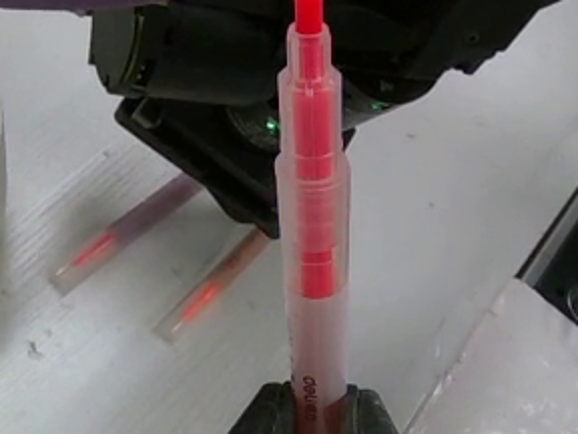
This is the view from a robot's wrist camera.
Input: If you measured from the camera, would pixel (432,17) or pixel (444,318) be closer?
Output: Pixel (432,17) is nearer.
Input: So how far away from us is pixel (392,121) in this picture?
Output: Around 0.551 meters.
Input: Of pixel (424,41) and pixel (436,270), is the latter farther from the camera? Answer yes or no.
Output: yes
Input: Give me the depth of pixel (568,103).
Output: Its depth is about 0.611 meters.
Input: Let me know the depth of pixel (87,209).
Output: Estimated at 0.457 meters.
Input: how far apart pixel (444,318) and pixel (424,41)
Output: Straight line: 0.261 meters.
